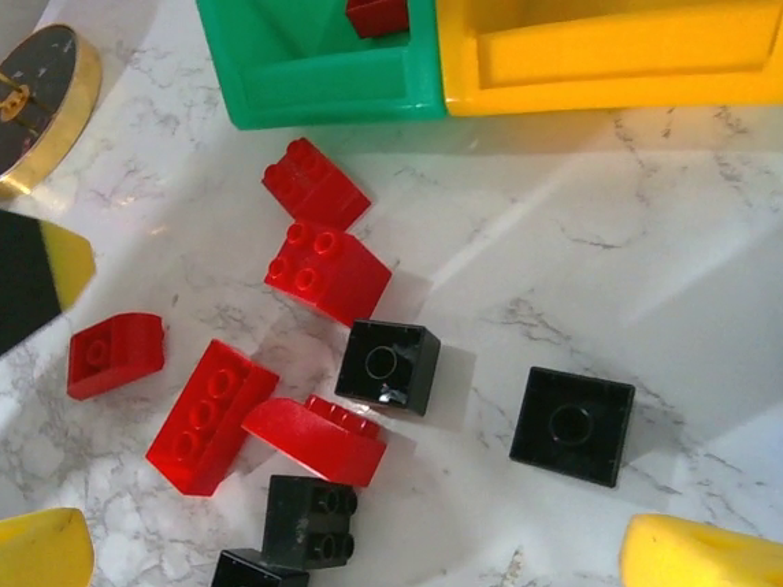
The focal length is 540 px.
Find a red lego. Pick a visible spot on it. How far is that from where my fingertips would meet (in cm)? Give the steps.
Where the fingertips would meet: at (356, 540), depth ≈ 9.3 cm
Red lego: at (199, 441), depth ≈ 23.8 cm
Forward = object depth - fingertip depth = 23.8 - 9.3 = 14.5 cm
Right of the fingertips ≈ -6.9 cm
Down from the fingertips ≈ 1.2 cm
Straight-line distance = sqrt(forward^2 + right^2 + down^2) = sqrt(14.5^2 + (-6.9)^2 + 1.2^2) = 16.1 cm
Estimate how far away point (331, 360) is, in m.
0.24
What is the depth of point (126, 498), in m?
0.28
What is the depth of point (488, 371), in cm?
20.8
